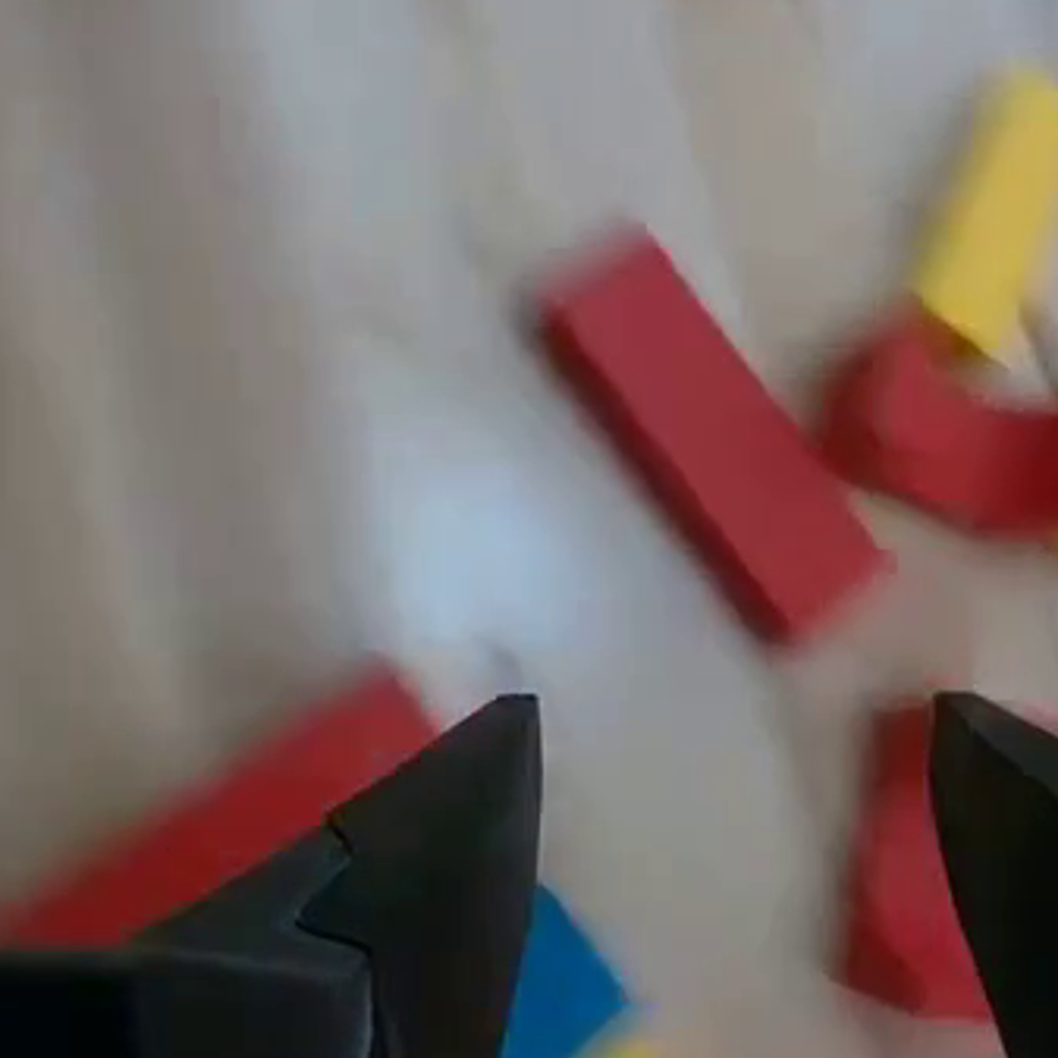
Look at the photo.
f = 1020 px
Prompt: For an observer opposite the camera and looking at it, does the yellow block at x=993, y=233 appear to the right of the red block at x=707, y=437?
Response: No

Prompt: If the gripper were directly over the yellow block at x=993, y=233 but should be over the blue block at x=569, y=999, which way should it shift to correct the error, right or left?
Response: Left

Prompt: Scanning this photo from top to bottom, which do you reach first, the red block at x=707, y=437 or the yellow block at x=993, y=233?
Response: The yellow block

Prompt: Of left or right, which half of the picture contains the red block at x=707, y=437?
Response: Right

